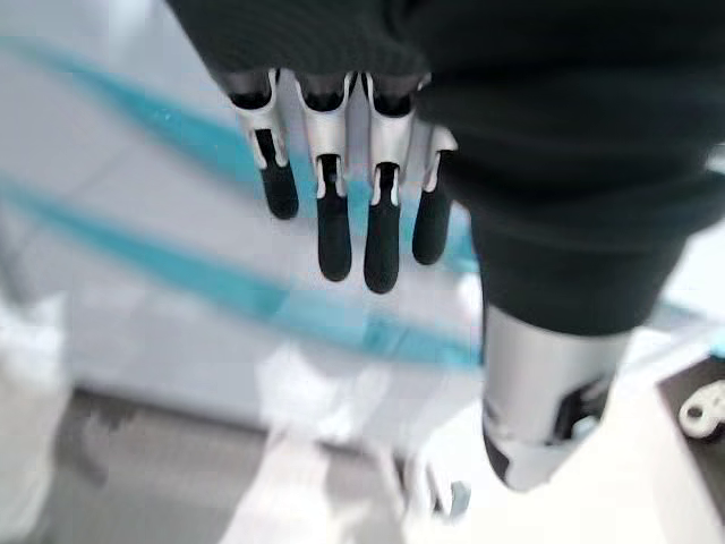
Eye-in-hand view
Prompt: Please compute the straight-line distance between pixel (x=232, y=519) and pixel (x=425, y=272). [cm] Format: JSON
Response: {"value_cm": 46}

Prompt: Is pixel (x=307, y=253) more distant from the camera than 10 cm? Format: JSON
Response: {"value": true}

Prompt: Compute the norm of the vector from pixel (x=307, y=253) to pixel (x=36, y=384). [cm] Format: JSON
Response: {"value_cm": 39}

